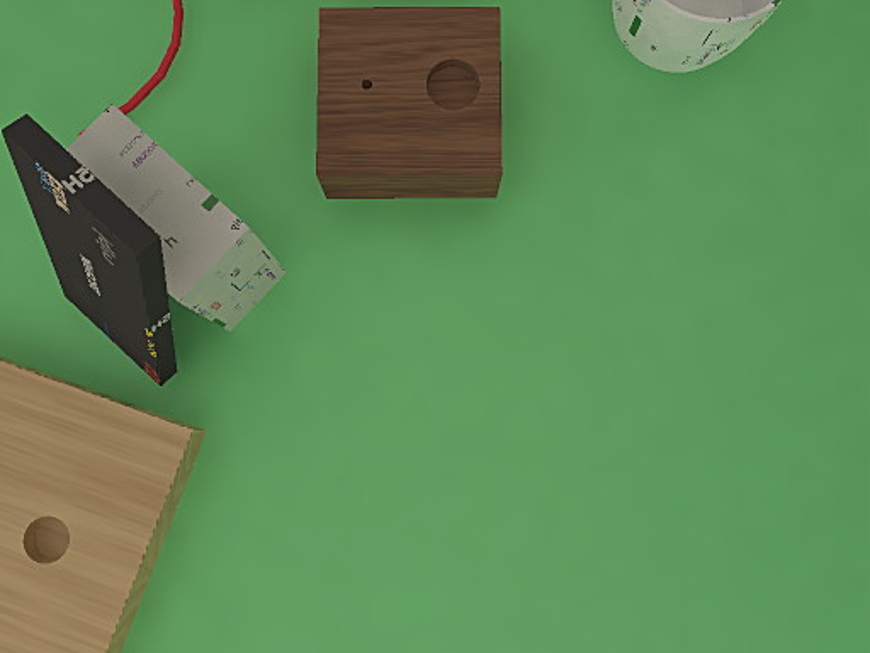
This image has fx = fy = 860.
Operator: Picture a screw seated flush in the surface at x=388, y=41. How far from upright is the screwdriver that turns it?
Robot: About 0 deg.
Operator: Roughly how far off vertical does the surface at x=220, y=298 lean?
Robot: About 0 deg.
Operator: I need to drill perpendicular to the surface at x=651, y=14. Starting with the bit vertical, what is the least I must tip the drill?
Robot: About 89 deg.
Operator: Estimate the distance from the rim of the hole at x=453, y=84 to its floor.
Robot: About 0.009 m.
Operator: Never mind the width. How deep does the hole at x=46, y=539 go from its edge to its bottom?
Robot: About 0.013 m.
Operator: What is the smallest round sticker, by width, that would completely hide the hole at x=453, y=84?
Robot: About 0.027 m.
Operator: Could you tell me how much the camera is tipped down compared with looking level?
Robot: About 82 deg.
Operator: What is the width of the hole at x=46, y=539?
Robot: About 0.022 m.
